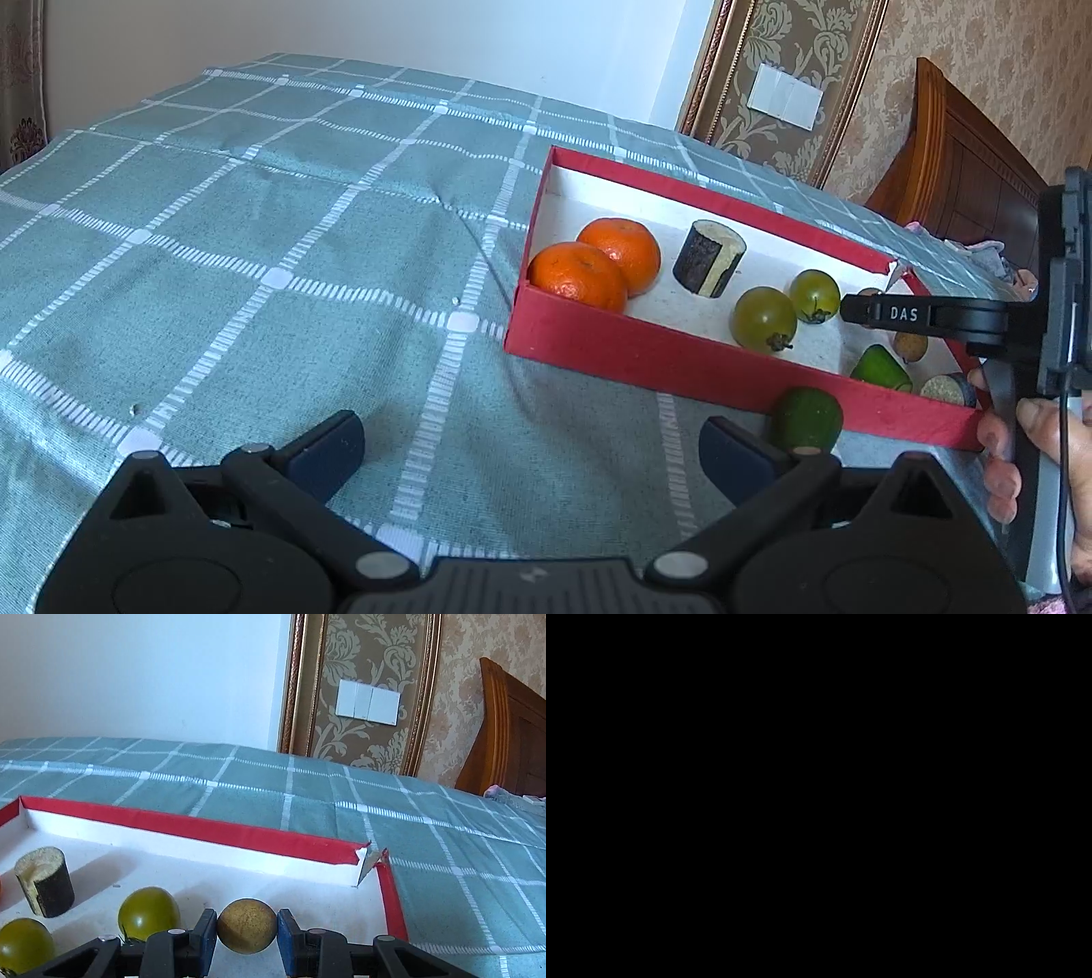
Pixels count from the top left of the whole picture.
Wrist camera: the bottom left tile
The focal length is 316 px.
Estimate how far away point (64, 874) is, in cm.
16.8
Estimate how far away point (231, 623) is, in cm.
61.7
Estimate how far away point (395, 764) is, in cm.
76.1
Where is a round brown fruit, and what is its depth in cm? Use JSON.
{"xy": [247, 924], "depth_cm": 12.7}
